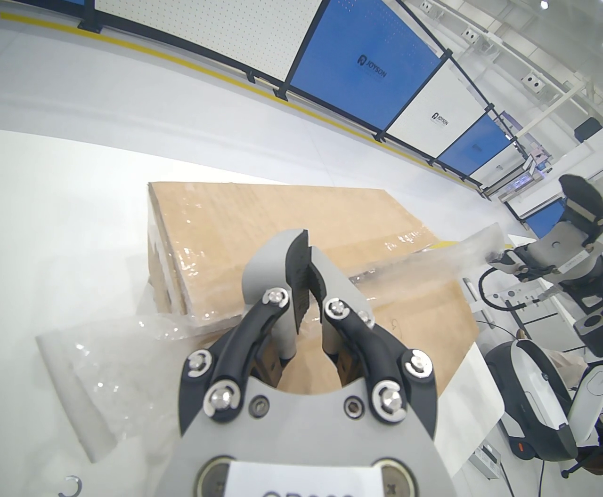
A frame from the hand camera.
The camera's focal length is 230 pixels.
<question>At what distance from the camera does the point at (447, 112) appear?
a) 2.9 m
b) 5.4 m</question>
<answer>a) 2.9 m</answer>
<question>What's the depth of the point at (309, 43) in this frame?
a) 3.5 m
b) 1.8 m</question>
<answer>b) 1.8 m</answer>
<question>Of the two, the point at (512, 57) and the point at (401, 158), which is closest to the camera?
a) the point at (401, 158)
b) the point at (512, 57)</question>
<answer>a) the point at (401, 158)</answer>
